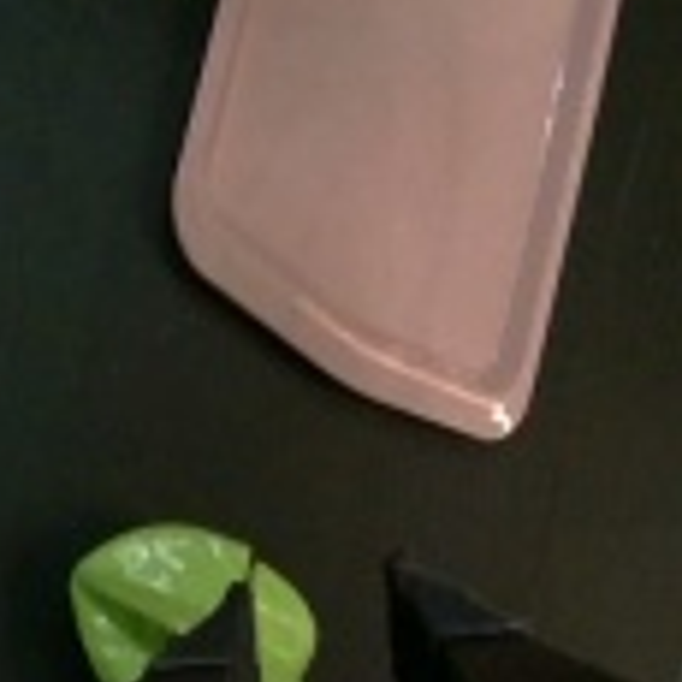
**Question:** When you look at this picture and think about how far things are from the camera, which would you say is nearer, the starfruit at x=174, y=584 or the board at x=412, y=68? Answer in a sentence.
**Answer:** The starfruit is nearer.

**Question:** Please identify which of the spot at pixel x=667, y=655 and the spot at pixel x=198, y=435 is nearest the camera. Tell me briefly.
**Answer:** The spot at pixel x=198, y=435, it seems.

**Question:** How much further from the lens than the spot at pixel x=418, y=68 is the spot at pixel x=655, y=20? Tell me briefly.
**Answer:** About 52 mm further away.

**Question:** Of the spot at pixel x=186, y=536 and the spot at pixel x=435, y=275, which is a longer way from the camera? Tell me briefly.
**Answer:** Looks like the spot at pixel x=435, y=275.

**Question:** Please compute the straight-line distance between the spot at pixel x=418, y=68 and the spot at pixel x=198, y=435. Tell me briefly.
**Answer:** 120 mm

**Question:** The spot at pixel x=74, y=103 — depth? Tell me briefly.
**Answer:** 272 mm, roughly.

